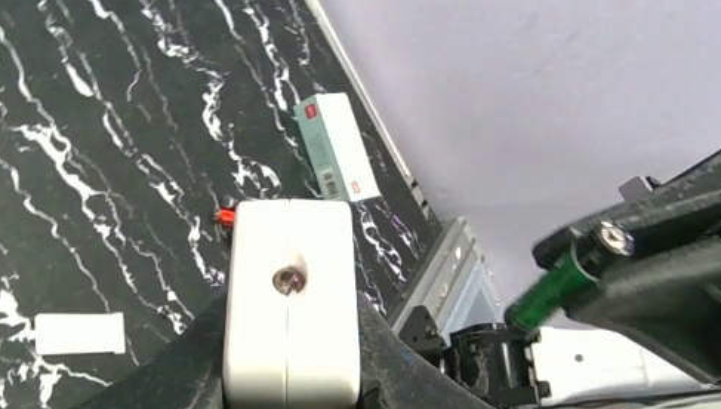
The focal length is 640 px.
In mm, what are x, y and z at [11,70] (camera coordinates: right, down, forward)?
(-229, -88, 401)

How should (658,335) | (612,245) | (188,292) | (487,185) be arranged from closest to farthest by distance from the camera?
(612,245), (658,335), (188,292), (487,185)

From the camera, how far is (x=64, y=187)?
0.41 m

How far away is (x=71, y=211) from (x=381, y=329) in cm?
35.2

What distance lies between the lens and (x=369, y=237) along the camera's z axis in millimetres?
693

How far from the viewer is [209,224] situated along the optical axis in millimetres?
507

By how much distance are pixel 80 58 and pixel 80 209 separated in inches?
4.58

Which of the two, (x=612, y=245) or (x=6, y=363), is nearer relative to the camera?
(x=612, y=245)

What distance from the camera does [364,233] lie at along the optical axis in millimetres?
688

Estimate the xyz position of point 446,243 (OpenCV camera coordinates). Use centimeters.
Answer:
(10.7, 5.0, 82.8)

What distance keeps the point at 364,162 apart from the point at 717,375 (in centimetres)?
48.5

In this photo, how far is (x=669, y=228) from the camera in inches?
6.53

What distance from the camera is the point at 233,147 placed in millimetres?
556

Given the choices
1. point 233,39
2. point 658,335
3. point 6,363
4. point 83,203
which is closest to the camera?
point 658,335

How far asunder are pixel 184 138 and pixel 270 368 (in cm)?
44.9

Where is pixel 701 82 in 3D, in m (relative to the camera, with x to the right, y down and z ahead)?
(0.345, -0.124, 0.683)

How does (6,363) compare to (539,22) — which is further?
(539,22)

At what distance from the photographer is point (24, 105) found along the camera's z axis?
40.2 cm

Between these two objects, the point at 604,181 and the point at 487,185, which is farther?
the point at 487,185

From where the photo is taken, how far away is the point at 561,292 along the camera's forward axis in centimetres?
15.9

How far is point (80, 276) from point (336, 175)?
11.41 inches

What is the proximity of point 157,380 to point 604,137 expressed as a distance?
732 mm

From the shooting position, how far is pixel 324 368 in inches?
3.49
